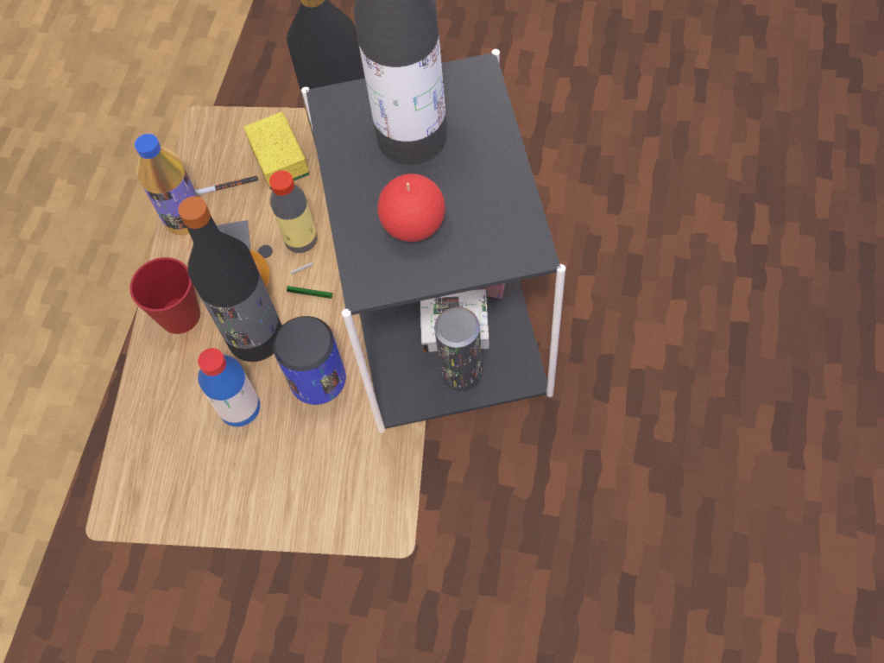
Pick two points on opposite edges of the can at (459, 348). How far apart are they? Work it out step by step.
Actual span ≈ 5.0 cm
Edges: (437, 351), (480, 347)
Span in pixels = √((480 − 437)² + (351 − 347)²) = 43 px
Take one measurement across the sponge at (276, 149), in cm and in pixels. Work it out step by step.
Actual span ≈ 6.2 cm
Edges: (256, 159), (296, 141)
Span in pixels = √((296 − 256)² + (159 − 141)²) = 44 px
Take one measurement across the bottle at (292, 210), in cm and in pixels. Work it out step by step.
Actual span ≈ 4.5 cm
Edges: (274, 217), (307, 206)
Span in pixels = √((307 − 274)² + (217 − 206)²) = 35 px
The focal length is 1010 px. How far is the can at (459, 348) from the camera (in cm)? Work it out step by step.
Depth = focal length × actual span / span in pixels = 1010 × 5.0 / 43 = 117.4 cm
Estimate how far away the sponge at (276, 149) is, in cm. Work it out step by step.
Depth = focal length × actual span / span in pixels = 1010 × 6.2 / 44 = 142.3 cm
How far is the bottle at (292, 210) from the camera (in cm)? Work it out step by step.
Depth = focal length × actual span / span in pixels = 1010 × 4.5 / 35 = 129.9 cm
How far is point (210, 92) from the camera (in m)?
2.489
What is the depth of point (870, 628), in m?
1.127
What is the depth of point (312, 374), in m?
1.208
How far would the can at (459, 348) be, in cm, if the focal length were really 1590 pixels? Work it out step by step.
Depth = focal length × actual span / span in pixels = 1590 × 5.0 / 43 = 184.9 cm
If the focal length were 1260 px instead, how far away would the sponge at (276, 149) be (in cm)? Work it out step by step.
Depth = focal length × actual span / span in pixels = 1260 × 6.2 / 44 = 177.5 cm
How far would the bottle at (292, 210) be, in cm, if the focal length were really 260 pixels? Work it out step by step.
Depth = focal length × actual span / span in pixels = 260 × 4.5 / 35 = 33.4 cm
